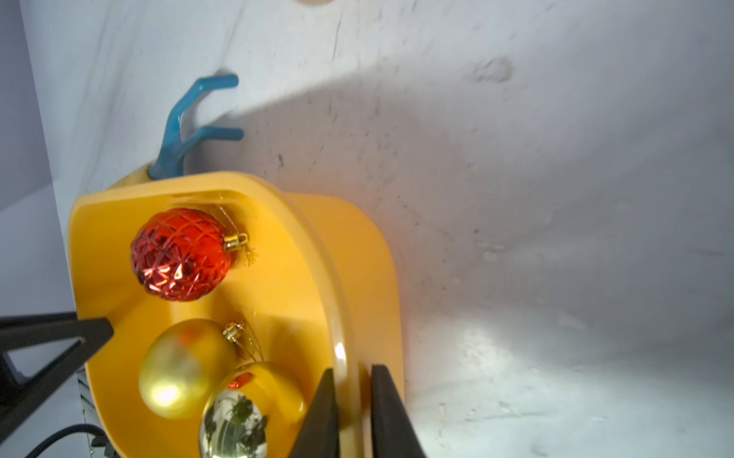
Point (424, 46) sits 0.128 m from the camera.
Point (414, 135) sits 0.135 m from the camera.
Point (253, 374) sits 0.163 m from the camera.
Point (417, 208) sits 0.139 m from the camera.
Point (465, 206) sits 0.127 m from the camera.
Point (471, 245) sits 0.128 m from the camera.
